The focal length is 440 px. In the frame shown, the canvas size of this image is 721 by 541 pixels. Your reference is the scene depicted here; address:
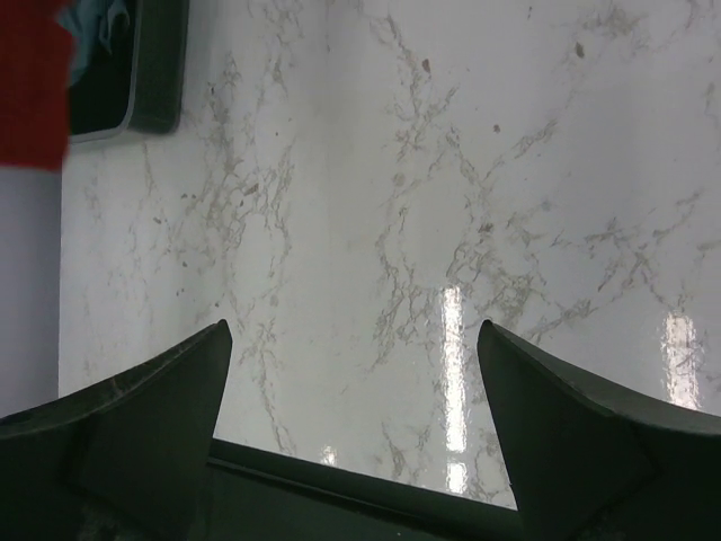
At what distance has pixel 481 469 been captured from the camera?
36.4 cm

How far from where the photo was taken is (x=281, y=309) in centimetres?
48.7

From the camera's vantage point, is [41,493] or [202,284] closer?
[41,493]

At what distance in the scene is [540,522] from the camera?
0.10 m

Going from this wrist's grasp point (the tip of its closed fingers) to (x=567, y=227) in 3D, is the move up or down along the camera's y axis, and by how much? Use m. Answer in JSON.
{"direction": "up", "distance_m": 0.055}

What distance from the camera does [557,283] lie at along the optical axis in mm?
338

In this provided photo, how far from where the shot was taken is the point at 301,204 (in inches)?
18.77

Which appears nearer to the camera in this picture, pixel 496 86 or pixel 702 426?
pixel 702 426

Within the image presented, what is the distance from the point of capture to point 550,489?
9.5 cm

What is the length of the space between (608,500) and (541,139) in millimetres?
326

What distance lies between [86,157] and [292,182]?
0.47 meters

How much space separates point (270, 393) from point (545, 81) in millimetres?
405

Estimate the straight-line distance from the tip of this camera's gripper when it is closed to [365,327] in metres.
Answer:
0.28

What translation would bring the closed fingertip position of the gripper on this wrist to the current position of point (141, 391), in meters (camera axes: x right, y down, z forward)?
(-0.042, 0.004, -0.060)

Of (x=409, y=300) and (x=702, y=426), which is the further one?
(x=409, y=300)

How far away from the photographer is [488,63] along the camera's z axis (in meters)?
0.37

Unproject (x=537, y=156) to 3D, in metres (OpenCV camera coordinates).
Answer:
(0.143, -0.092, 0.348)

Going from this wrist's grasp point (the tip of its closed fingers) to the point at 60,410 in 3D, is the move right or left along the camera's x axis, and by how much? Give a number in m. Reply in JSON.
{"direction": "left", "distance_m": 0.052}

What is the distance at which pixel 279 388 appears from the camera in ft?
1.59

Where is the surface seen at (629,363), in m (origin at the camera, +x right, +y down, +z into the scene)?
(0.193, 0.065, 0.310)

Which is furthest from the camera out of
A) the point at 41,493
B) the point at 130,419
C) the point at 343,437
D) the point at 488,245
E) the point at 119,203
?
the point at 119,203

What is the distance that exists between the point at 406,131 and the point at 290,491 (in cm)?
39.1

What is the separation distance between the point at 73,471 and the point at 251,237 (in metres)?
0.46

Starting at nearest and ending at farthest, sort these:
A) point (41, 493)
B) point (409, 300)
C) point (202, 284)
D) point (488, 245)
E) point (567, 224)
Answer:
point (41, 493) < point (567, 224) < point (488, 245) < point (409, 300) < point (202, 284)

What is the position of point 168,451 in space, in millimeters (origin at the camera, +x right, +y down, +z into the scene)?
(-44, 41, 101)

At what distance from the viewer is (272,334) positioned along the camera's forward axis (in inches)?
19.41

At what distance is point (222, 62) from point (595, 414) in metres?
0.60
